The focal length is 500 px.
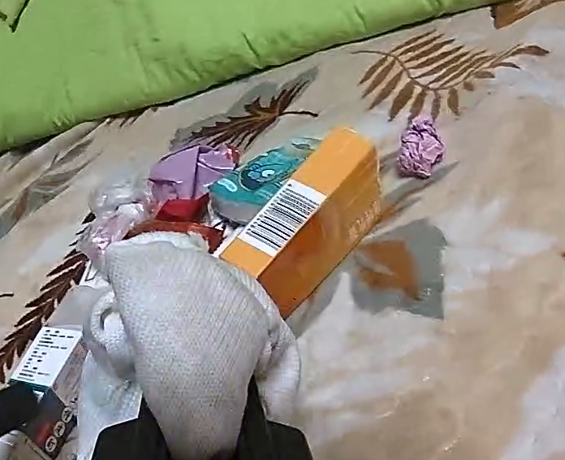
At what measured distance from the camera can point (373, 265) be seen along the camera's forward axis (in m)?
0.257

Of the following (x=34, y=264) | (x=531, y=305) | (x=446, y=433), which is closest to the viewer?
(x=446, y=433)

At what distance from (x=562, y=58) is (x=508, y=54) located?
0.045 meters

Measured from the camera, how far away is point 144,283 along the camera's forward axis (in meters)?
0.108

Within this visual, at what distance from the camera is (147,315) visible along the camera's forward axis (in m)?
0.102

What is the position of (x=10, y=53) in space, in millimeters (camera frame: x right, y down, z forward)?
(-362, -251, 581)

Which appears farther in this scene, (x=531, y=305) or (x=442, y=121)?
(x=442, y=121)

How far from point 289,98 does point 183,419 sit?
0.369 m

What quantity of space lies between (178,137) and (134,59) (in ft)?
0.458

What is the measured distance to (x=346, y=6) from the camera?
1.480 ft

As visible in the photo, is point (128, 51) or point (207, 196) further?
point (128, 51)

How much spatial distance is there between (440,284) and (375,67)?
0.247 meters

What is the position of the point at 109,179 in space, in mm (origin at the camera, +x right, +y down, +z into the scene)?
(-160, -49, 446)

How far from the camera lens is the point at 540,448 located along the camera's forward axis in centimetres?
15.2

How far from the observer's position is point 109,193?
1.081ft

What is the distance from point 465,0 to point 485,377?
369 millimetres

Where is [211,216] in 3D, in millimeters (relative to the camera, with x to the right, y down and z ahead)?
(-43, -8, 304)

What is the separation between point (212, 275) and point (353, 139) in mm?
168

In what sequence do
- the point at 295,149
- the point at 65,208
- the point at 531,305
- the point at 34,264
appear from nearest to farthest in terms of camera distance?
the point at 531,305
the point at 295,149
the point at 34,264
the point at 65,208

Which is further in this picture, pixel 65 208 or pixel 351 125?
pixel 65 208

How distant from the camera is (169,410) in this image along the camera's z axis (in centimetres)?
9.4

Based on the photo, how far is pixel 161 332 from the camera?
0.100 m

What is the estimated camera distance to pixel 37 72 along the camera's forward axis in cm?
56.7
